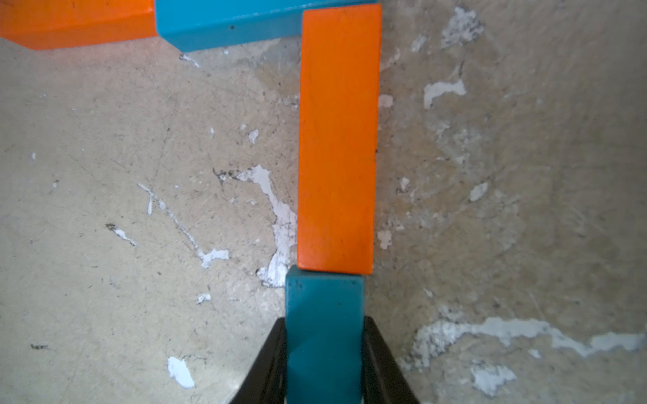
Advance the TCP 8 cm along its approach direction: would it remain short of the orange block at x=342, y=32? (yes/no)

No.

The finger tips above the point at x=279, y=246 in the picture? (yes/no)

No.

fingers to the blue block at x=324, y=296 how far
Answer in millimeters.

21 mm.

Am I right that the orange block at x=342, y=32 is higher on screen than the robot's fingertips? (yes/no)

Yes.

